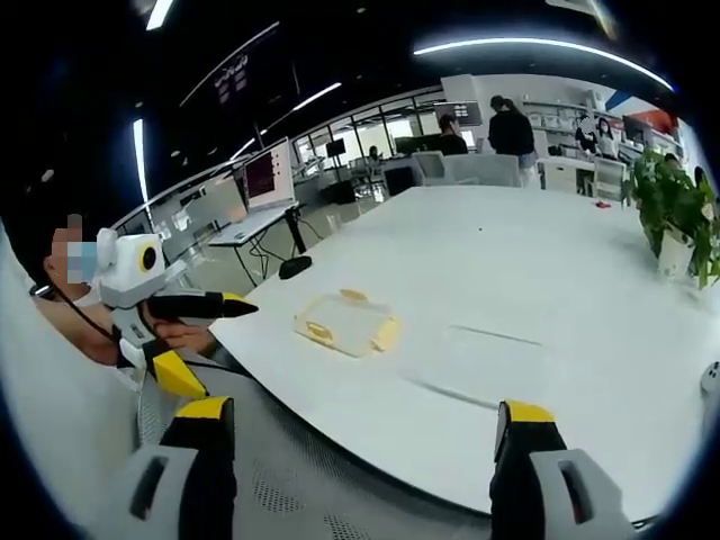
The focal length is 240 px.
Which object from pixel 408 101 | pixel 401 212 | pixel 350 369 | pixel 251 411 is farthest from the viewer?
pixel 408 101

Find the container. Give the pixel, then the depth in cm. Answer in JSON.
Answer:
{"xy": [345, 320], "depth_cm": 40.7}

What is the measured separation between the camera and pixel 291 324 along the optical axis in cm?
44.2

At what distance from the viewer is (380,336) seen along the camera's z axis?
0.342m

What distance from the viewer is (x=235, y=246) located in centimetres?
62.0

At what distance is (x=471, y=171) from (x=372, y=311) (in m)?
1.204

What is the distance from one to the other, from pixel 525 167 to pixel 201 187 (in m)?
6.102

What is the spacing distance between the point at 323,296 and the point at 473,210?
58.4 cm

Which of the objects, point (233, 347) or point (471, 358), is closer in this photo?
point (471, 358)

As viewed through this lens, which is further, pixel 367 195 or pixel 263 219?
pixel 367 195

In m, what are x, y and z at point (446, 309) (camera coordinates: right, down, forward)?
(0.137, 0.037, 0.365)

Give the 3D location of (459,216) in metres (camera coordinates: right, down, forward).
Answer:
(0.316, -0.226, 0.692)

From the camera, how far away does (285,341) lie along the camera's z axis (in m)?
0.401

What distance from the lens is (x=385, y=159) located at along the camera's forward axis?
4689mm

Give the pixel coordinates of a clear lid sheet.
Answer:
(467, 360)

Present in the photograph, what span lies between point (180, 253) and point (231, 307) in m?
5.657

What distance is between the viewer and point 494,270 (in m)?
0.414

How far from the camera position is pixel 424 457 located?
187 millimetres

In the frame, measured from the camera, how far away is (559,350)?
22.6 centimetres
